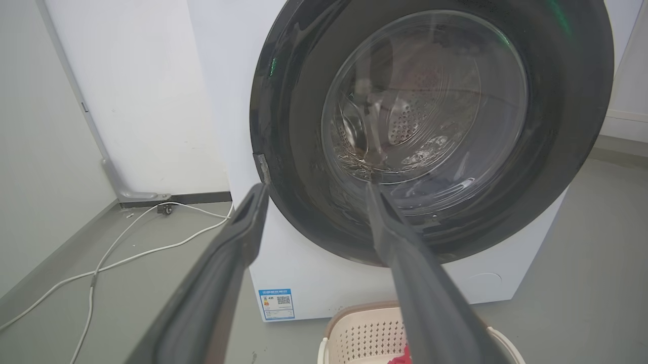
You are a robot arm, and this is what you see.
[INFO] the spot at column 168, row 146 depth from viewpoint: 99.7 cm
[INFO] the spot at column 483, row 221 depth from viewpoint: 42.3 cm
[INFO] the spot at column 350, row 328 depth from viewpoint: 49.3 cm
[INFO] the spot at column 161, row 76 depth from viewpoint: 85.8 cm
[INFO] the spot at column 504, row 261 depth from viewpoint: 53.3 cm
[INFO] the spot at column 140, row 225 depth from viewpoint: 102.8 cm
